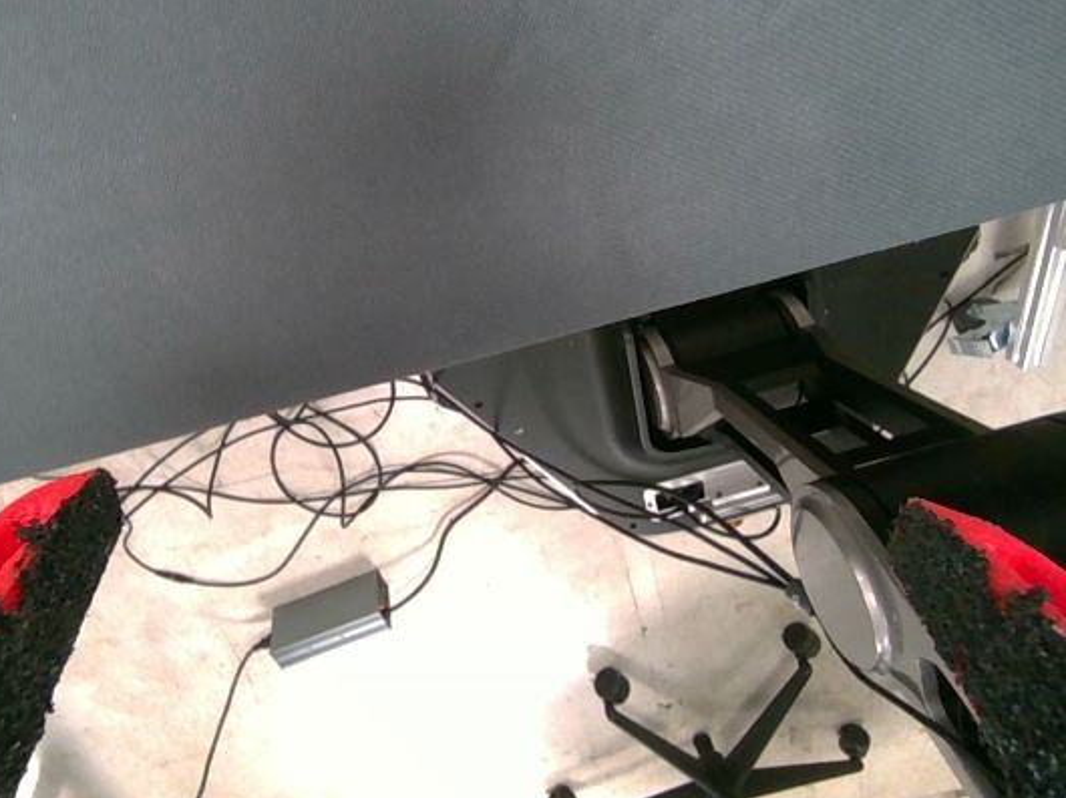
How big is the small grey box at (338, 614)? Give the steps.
Real size: about 20.9 cm
Edges: (267, 643), (387, 595)
Size in the image = sqrt((387 - 267)^2 + (643 - 595)^2) = 129 px
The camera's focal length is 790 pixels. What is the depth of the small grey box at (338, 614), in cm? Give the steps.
Distance from the camera = focal length * real size / size in the image = 790 * 20.9 / 129 = 128.0 cm
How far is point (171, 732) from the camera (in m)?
1.417
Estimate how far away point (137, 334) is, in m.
0.157
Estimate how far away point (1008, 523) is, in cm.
40.8
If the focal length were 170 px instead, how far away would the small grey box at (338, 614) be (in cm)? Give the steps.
Distance from the camera = focal length * real size / size in the image = 170 * 20.9 / 129 = 27.5 cm
